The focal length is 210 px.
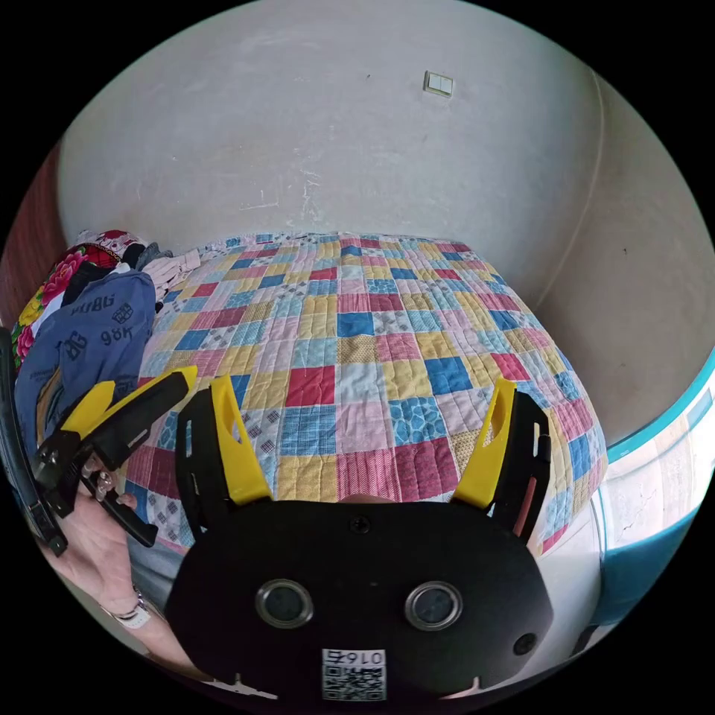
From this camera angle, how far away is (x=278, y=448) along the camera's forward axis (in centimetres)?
22.3

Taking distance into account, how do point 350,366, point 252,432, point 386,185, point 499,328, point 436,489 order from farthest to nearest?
point 386,185 > point 499,328 > point 350,366 > point 252,432 > point 436,489

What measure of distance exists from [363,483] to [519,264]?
3.790 ft

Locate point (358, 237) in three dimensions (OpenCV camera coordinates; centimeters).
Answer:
(-0.4, -43.0, 63.8)

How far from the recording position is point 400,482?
0.201 meters

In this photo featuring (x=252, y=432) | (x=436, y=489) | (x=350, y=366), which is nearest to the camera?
(x=436, y=489)

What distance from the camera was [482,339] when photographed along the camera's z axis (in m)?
0.360

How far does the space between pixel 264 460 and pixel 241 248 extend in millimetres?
737

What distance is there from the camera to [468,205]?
59.1 cm

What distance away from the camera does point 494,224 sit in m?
0.641

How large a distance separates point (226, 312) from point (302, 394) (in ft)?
0.960

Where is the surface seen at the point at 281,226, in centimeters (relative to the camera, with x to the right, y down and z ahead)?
(-28.2, -49.7, 63.1)

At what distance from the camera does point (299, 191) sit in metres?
0.540

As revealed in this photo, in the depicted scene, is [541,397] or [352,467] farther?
[541,397]

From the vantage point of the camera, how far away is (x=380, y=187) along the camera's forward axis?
554 millimetres

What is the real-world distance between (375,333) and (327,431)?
18.8cm

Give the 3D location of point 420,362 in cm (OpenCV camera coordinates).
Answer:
(9.5, -0.2, 31.8)

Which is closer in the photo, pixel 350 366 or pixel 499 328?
pixel 350 366

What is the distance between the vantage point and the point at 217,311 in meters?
0.400

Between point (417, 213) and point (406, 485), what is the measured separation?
81.8 centimetres

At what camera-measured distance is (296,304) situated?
0.408m

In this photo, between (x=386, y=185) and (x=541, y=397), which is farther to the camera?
(x=386, y=185)
